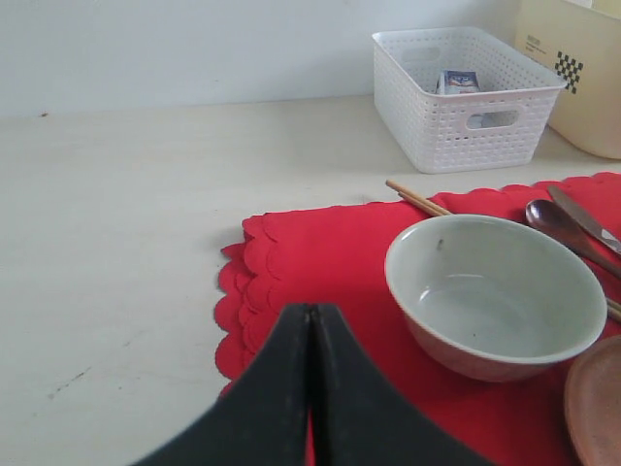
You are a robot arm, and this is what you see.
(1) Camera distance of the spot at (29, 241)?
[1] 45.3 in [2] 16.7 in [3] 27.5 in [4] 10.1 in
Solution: [2] 16.7 in
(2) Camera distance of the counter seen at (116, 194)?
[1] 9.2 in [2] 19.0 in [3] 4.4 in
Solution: [2] 19.0 in
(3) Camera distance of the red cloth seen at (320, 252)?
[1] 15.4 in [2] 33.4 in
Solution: [1] 15.4 in
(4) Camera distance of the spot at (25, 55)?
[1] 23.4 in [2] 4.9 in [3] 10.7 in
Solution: [1] 23.4 in
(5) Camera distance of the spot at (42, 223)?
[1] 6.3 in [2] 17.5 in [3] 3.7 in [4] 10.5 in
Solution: [2] 17.5 in
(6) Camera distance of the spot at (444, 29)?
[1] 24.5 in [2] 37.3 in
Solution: [1] 24.5 in
